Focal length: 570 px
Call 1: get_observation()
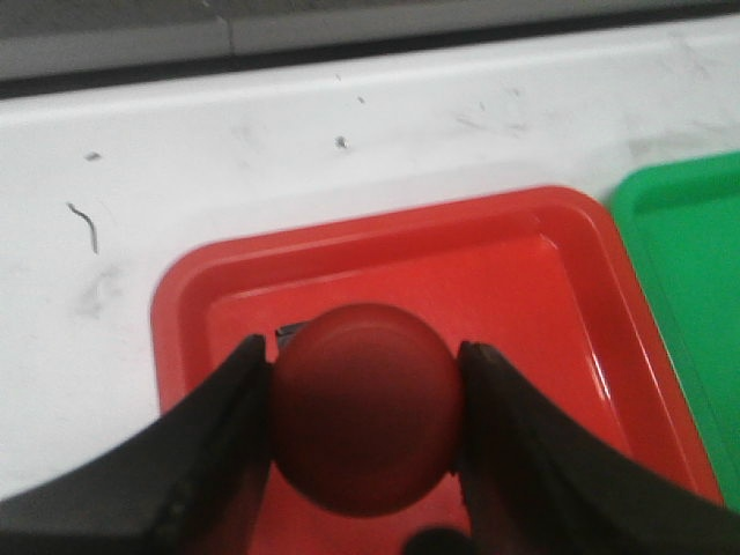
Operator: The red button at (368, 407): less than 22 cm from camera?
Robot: Yes.
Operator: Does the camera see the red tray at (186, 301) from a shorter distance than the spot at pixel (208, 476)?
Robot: No.
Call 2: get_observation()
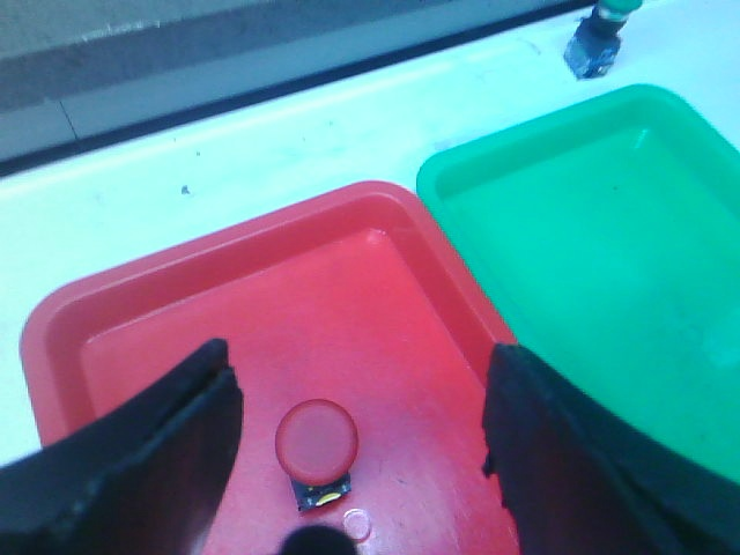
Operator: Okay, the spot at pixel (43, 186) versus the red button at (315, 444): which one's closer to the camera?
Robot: red button at (315, 444)
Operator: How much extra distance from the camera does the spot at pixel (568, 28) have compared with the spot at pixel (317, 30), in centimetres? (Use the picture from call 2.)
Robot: 13.8
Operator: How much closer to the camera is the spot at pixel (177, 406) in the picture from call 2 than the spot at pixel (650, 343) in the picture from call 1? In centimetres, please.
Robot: 22.7
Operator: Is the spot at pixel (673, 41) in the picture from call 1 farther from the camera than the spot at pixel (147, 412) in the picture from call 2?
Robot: Yes.
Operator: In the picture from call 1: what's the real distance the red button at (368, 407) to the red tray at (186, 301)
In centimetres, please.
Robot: 20.7
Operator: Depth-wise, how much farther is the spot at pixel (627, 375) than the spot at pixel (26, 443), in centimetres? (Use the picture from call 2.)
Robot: 5.6
